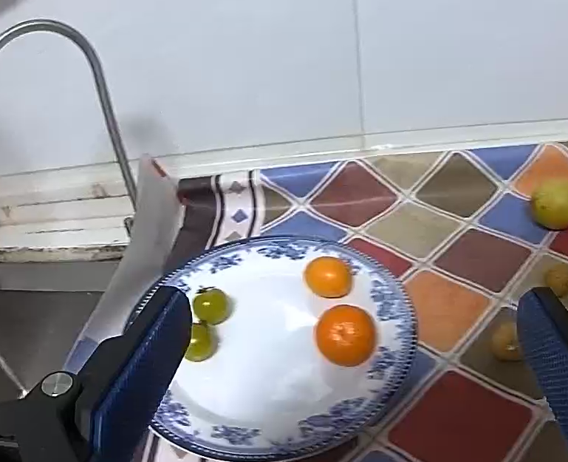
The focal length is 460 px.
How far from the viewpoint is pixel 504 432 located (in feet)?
0.761

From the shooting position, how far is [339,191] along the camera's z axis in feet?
1.487

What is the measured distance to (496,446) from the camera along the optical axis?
0.741 ft

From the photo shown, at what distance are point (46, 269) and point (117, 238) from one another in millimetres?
97

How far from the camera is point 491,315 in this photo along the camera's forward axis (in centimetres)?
30.9

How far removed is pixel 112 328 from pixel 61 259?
0.603ft

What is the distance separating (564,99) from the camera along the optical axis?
0.415 m

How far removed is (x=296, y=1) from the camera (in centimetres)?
38.0

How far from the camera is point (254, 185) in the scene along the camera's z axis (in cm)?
45.4

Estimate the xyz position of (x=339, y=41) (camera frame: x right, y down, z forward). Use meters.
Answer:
(0.049, -0.178, 0.400)

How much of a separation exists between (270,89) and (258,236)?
0.144 m

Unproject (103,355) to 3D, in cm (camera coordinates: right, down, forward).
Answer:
(-3.9, 2.7, 8.9)

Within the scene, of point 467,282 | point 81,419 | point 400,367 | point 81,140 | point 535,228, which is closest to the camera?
point 81,419

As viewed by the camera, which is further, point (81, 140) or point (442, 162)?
point (81, 140)

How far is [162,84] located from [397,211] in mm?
270

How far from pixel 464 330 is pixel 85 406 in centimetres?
28.5

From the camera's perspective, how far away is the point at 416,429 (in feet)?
0.817

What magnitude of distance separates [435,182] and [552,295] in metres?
0.363

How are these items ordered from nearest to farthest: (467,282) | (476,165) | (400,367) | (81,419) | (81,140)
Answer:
(81,419)
(400,367)
(467,282)
(476,165)
(81,140)

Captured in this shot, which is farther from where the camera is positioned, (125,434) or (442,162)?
(442,162)

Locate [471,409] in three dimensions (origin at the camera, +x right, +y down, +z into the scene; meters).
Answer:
(0.111, 0.115, 0.251)

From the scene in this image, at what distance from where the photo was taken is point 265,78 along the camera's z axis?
1.398 feet

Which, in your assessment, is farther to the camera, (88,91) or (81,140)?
(81,140)
